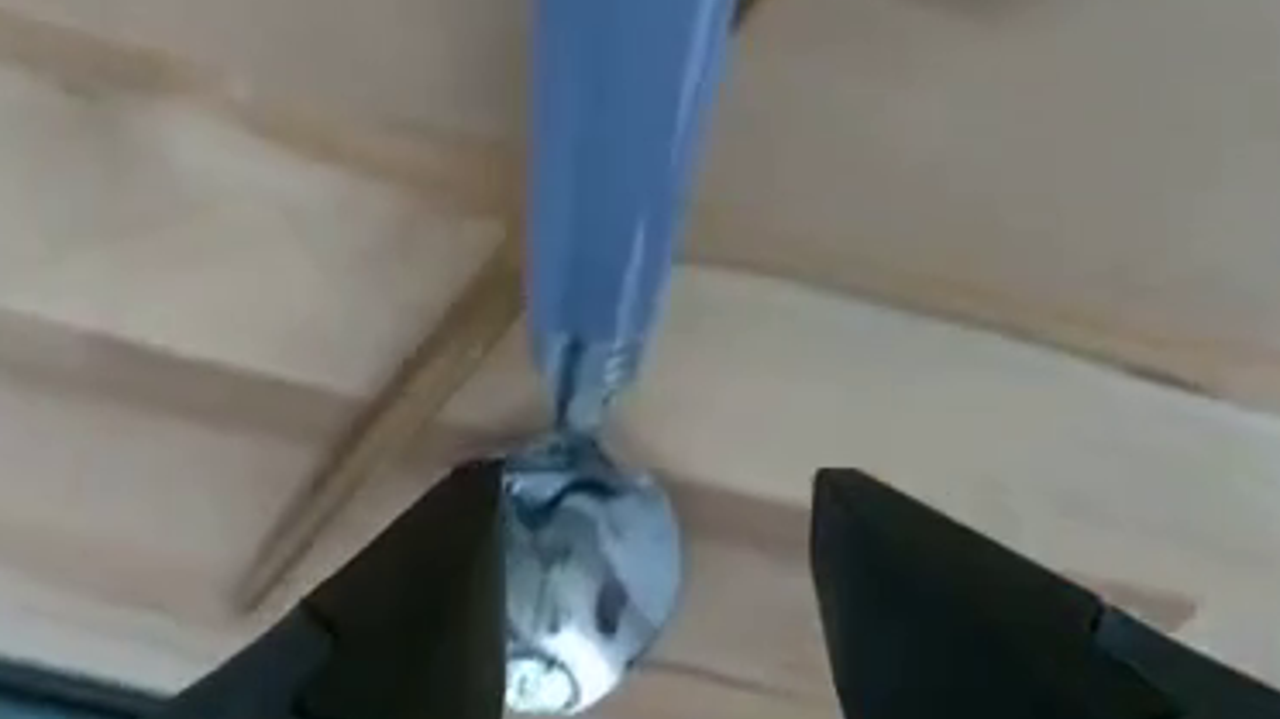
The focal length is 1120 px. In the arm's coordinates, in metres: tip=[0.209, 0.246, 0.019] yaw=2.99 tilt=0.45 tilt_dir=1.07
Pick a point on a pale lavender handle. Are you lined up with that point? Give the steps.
Pale lavender handle: pixel (614, 215)
Going straight down, the gripper lands at: (713, 321)
Offset right in the image ~ -0.010 m
Offset up in the image ~ 0.025 m
Image right, in the arm's axes = (cos(yaw), sin(yaw)) = (cos(2.99), sin(2.99)) = (-0.989, 0.151)
Image up, in the arm's axes = (-sin(yaw), cos(yaw)) = (-0.151, -0.989)
Move = offset right * image right + offset up * image up = -0.010 * (-0.989, 0.151) + 0.025 * (-0.151, -0.989) = (0.006, -0.026) m
Goal = tip + move = (0.209, 0.246) + (0.006, -0.026) = (0.215, 0.220) m
Distance to move = sqrt(0.006**2 + (-0.026)**2) = 0.027 m
Lined up (within 0.02 m)? 0.027 >= 0.02, so no
